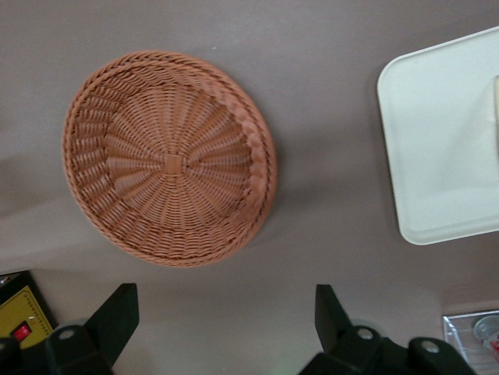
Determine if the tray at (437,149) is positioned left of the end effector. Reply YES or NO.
NO
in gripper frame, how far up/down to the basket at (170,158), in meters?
up by 0.053 m
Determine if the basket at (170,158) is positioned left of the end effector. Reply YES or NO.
YES
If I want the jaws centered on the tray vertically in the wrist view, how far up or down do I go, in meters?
up by 0.067 m
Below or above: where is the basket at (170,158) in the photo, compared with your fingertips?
above
